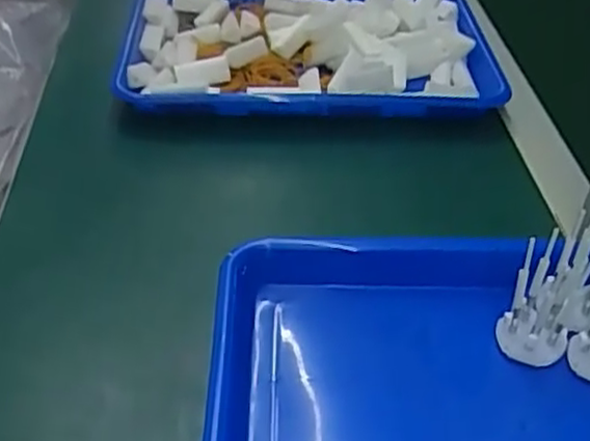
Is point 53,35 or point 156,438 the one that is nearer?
point 156,438

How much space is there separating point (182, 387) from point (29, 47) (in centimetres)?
39.8

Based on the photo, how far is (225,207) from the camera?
54.8cm

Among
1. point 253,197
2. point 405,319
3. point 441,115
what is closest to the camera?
point 405,319

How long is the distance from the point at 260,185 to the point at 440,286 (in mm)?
176

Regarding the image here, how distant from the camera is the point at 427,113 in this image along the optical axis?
622mm

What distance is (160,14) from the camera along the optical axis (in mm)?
731

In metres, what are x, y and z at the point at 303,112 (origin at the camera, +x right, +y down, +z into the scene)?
(0.007, -0.088, 0.613)

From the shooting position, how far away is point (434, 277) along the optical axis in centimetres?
45.4

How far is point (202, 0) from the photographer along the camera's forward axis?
771 millimetres

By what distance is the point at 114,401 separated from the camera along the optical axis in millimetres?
418

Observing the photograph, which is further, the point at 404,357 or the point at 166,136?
the point at 166,136

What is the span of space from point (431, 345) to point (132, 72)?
34.8 cm

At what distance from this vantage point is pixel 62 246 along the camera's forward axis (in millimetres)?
510

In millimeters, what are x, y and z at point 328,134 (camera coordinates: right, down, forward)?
(28, -70, 613)

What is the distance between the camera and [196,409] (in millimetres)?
398

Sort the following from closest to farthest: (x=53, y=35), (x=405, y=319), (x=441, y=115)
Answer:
1. (x=405, y=319)
2. (x=441, y=115)
3. (x=53, y=35)

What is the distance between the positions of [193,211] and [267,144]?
0.092 metres

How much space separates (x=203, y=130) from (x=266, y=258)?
0.192 m

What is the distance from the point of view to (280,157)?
0.585 metres

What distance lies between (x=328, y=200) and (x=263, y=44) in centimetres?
19.1

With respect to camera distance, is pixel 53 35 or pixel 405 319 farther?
pixel 53 35

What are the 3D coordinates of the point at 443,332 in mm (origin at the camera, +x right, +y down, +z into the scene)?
(88, 67, 434)
